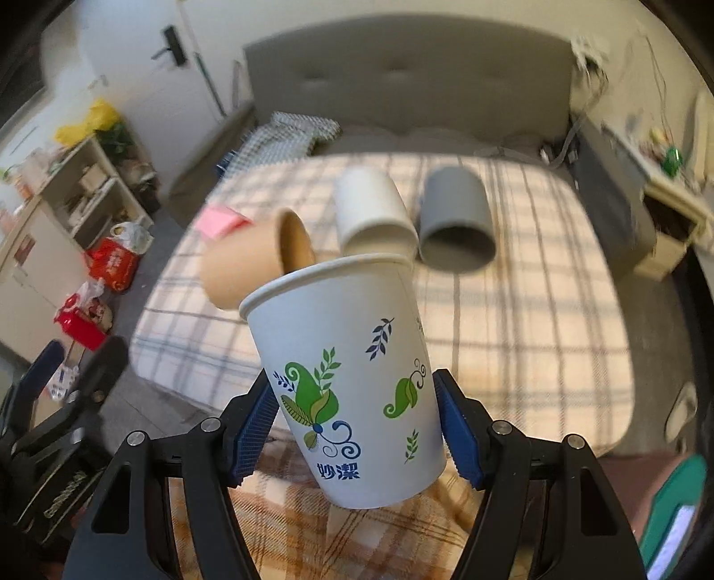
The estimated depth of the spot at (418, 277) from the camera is 25.4 centimetres.
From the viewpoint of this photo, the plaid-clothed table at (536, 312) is 21.4 centimetres away.
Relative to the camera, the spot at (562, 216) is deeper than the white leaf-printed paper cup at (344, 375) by 18.7 centimetres.
